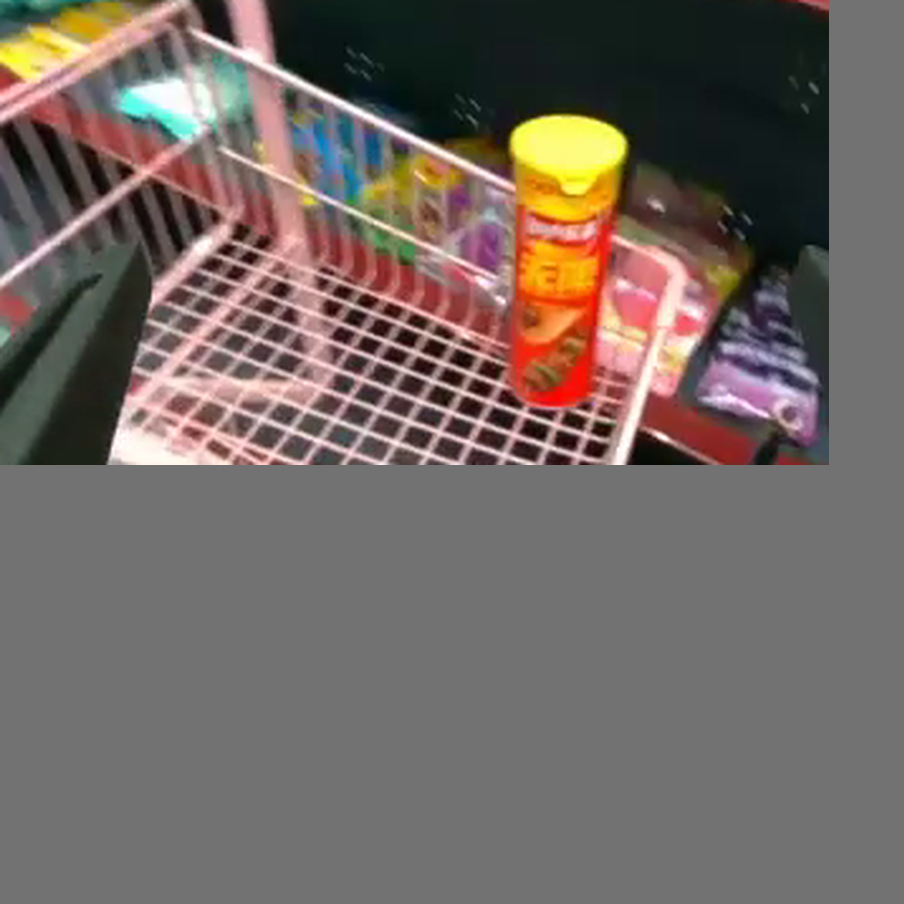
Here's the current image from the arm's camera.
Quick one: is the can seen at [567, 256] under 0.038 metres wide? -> No
